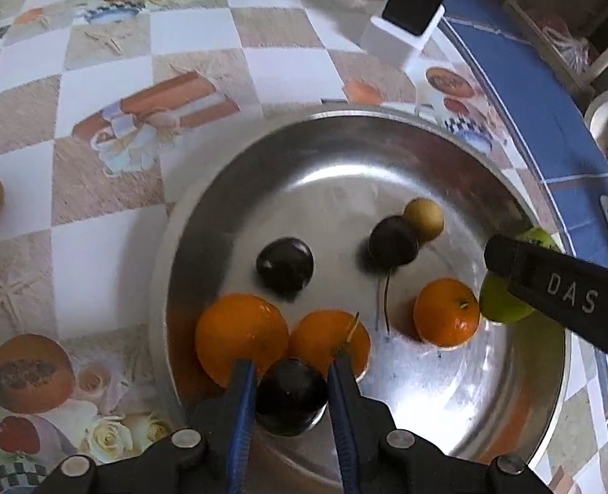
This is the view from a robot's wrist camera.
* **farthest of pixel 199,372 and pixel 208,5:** Pixel 208,5.
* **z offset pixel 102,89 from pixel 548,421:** 0.041 metres.
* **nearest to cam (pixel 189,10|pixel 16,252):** Pixel 16,252.
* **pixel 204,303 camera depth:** 0.158 metres.
